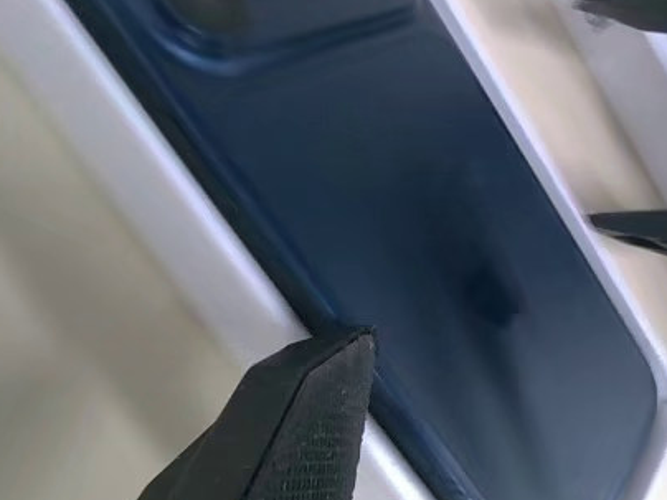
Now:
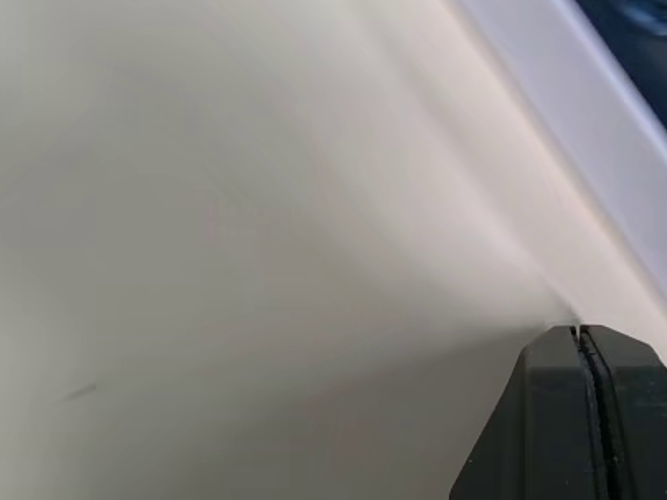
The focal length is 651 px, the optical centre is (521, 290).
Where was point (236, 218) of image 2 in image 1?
out of view
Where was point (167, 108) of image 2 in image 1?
out of view
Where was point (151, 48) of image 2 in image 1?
out of view
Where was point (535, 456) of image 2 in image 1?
on the gripper
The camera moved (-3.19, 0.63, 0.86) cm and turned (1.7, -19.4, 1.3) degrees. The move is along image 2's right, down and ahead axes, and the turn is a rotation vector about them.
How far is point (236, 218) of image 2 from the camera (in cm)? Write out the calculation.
Same point in image 1: out of view, so can't triangulate
Depth ≈ 8.8 cm
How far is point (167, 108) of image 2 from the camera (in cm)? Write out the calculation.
Same point in image 1: out of view, so can't triangulate
Depth ≈ 8.8 cm
